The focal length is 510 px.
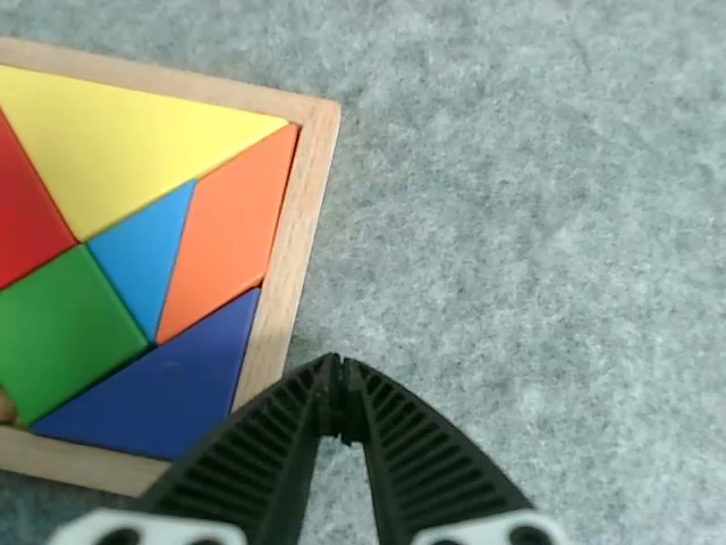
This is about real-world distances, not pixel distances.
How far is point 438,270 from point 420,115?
0.053 metres

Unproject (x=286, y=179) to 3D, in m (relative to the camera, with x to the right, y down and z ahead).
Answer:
(-0.027, -0.028, 0.152)

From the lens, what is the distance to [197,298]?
0.140 m

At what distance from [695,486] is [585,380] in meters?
0.041

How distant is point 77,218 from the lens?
0.143 metres

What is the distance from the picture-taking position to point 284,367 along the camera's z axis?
140mm

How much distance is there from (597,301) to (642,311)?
0.014m

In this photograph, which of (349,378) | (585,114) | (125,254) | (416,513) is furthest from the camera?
(585,114)

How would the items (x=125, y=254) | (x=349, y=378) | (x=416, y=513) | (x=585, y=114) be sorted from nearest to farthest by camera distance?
(x=416, y=513), (x=349, y=378), (x=125, y=254), (x=585, y=114)

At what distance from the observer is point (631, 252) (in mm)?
158

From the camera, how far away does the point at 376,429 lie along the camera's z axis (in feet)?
0.323

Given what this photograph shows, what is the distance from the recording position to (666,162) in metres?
0.167

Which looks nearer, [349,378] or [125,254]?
[349,378]

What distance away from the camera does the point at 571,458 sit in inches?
5.60

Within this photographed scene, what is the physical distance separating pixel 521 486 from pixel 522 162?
0.097 metres

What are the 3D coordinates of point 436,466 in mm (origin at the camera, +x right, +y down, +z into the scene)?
(10, 33, 89)

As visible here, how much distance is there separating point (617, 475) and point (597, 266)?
0.196ft

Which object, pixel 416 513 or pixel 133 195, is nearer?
pixel 416 513

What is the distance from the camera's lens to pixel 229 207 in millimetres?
147

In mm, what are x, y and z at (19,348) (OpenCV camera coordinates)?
(-93, 20, 133)

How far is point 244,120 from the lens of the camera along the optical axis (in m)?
0.155

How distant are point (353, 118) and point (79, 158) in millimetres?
82

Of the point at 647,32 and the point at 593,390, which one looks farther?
the point at 647,32
